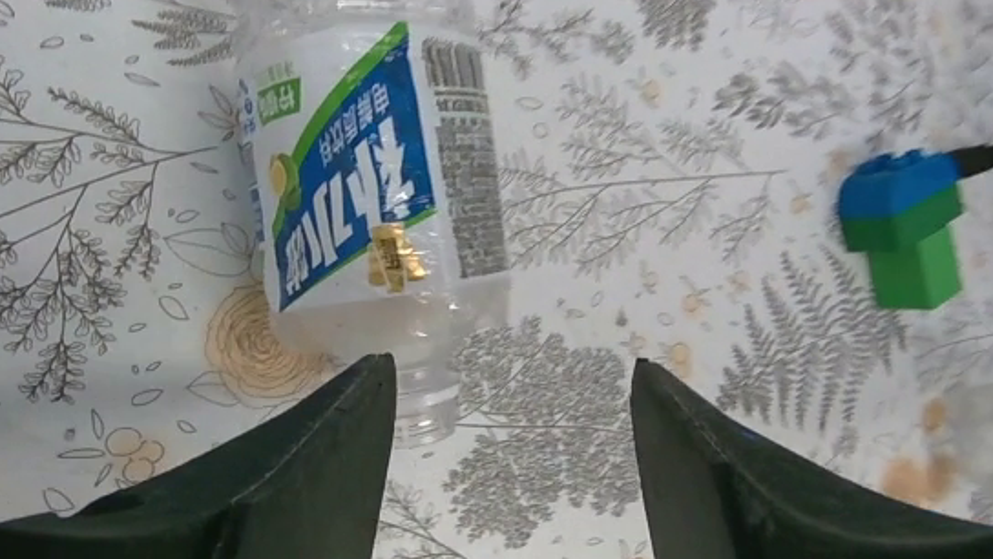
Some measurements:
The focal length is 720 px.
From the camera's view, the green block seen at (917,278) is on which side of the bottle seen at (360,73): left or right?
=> Right
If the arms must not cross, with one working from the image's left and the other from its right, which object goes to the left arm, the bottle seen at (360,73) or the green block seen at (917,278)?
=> The bottle
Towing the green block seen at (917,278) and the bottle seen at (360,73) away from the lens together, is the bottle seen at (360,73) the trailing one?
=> Yes
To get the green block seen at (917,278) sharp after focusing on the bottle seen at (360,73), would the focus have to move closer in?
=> No
